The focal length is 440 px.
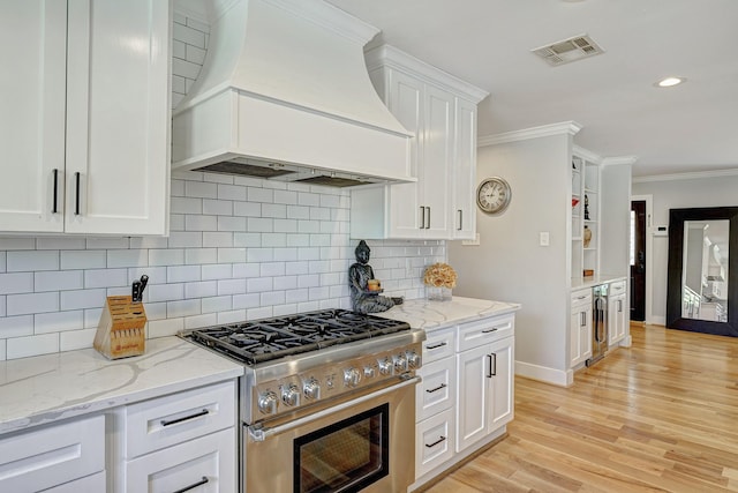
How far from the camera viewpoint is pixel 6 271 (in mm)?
1567

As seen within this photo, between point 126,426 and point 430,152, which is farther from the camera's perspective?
point 430,152

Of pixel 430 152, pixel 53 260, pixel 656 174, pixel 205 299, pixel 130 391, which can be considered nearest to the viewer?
pixel 130 391

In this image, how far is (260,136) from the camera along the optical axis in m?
1.66

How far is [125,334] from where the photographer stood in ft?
5.19

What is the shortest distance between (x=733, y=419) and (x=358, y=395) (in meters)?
3.35

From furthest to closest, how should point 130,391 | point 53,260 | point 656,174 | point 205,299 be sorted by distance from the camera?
point 656,174 → point 205,299 → point 53,260 → point 130,391

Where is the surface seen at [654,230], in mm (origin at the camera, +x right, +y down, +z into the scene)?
(4570, -259, 7105)

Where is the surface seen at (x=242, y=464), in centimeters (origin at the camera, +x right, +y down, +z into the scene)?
(-44, 76, 155)

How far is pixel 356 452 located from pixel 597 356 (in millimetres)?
3974

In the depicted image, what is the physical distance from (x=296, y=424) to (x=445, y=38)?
6.67 ft

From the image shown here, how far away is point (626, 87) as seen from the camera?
3.07 meters

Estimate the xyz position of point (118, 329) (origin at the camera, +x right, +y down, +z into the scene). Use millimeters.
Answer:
(-885, 293, 1565)

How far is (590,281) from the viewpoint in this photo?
4910 millimetres

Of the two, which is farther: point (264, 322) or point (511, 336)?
point (511, 336)

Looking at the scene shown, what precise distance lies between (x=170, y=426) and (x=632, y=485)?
2.51 meters

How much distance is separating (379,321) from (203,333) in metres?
0.84

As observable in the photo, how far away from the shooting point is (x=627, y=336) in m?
5.75

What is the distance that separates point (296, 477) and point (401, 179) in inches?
55.1

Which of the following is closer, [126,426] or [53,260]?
[126,426]

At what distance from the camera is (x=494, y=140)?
455 cm

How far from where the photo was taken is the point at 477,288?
15.5 feet

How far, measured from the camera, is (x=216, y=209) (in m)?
2.10
